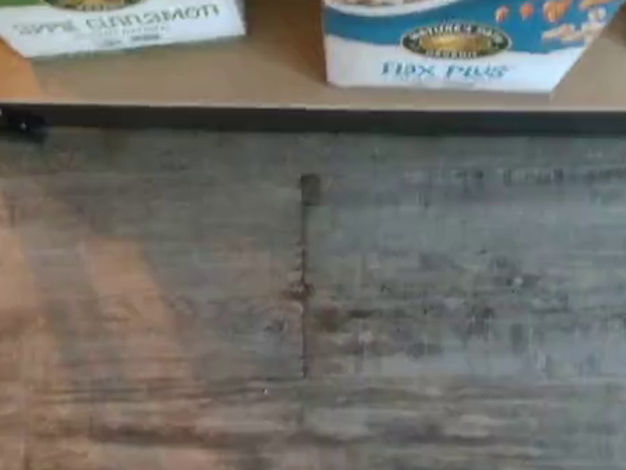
What depth does the camera see the spot at (313, 120) at? Use centimetres.
=> 50.8 cm.
Camera distance of the spot at (282, 355)? Use centimetres.
=> 54.0 cm.
Does the spot at (616, 203) lie beyond 100 cm of the camera? (Y/N)
=> N.
What's farther from the viewpoint: the spot at (234, 423) or the spot at (111, 6)?
=> The spot at (234, 423).
Checking: how far is the spot at (141, 312) from my camera right now? Use centimetres.
=> 54.7 cm.
